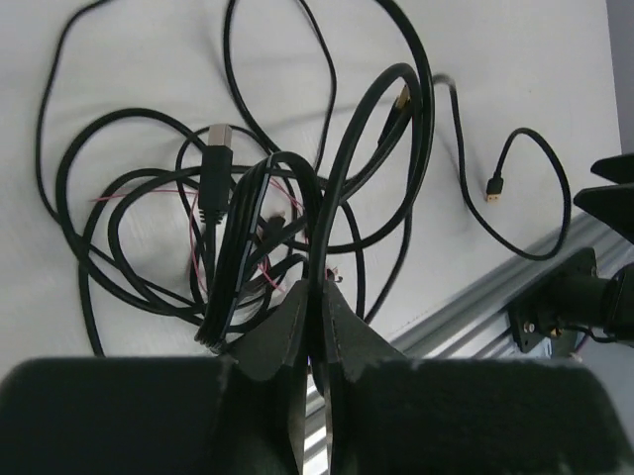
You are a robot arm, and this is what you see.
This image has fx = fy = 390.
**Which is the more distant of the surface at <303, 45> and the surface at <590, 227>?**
The surface at <590, 227>.

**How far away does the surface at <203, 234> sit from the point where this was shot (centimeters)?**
27 cm.

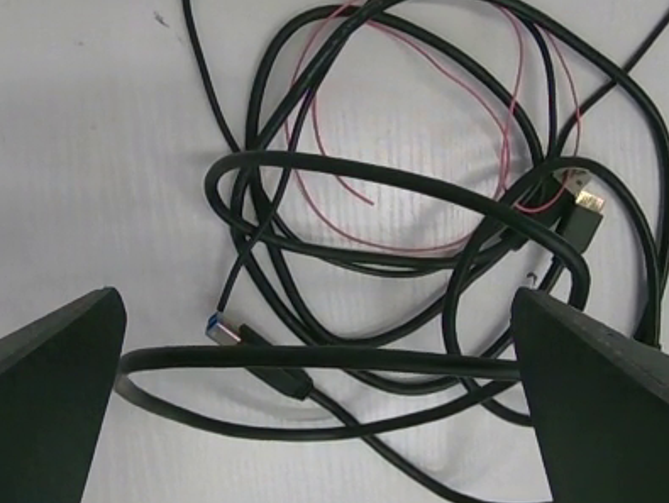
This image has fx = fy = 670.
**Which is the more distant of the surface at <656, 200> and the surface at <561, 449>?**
The surface at <656, 200>.

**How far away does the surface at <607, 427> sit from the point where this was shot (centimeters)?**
10 cm.

